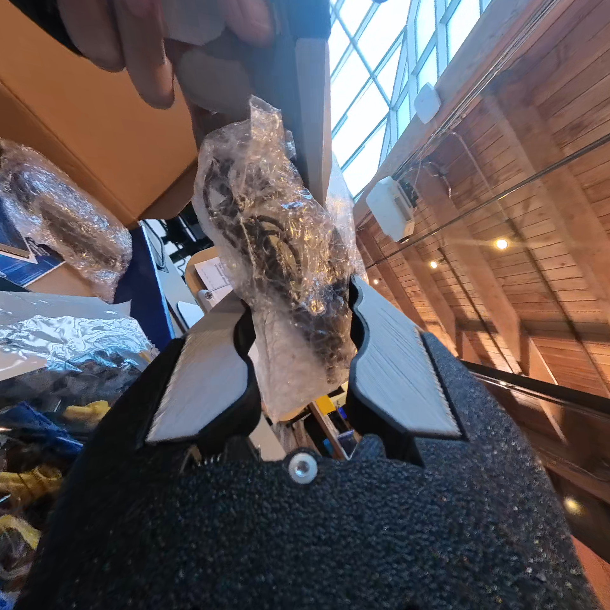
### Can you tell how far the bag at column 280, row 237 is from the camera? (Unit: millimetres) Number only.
101

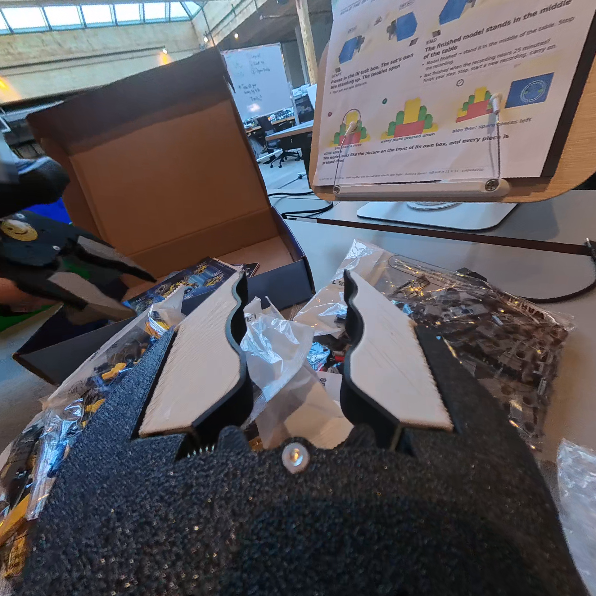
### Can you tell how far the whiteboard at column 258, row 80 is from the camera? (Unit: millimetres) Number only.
2843

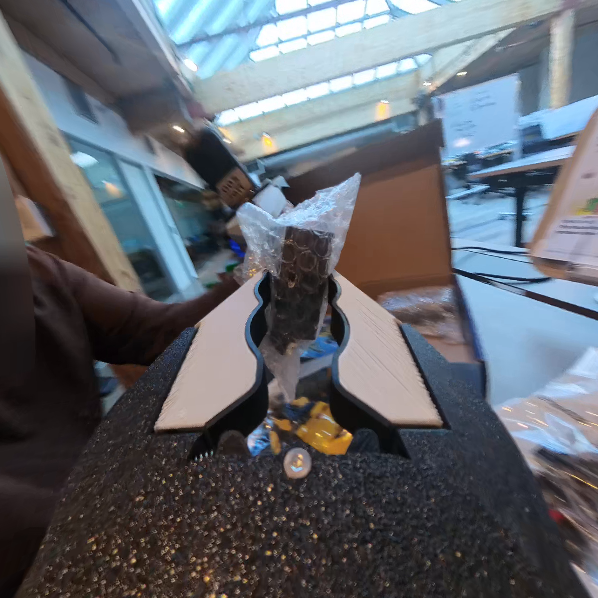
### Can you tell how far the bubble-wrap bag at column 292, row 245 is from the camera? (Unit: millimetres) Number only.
120

